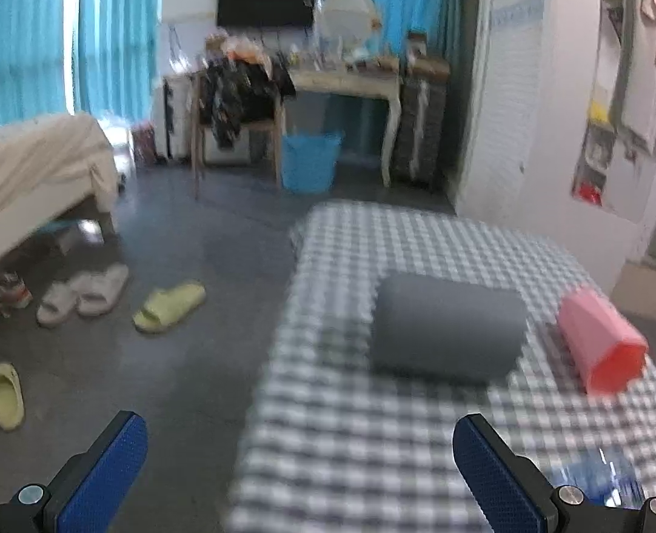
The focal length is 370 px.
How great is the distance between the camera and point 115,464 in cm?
7.4

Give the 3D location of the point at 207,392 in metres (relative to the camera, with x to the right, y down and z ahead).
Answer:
(-0.287, 0.297, 0.823)

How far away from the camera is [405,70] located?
2.133 meters

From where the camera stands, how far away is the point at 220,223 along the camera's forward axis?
1.630 m

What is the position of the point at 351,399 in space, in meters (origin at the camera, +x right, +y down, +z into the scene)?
(0.016, 0.086, 0.230)

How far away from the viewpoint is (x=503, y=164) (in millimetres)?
1348

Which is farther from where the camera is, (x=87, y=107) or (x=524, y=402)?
(x=87, y=107)

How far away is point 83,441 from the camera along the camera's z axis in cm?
63.5

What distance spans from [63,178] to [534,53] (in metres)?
1.747

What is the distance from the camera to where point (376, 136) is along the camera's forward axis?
2.505 meters

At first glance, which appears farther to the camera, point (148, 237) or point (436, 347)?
point (148, 237)

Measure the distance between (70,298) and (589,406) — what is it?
1.324 meters

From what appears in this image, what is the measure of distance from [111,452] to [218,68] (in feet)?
5.717

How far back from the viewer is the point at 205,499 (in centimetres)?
58.9

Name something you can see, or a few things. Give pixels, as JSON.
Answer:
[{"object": "blue cup", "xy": [601, 474]}]

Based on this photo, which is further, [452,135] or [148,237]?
[452,135]

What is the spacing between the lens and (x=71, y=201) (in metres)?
1.166

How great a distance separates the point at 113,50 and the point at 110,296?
2736 millimetres
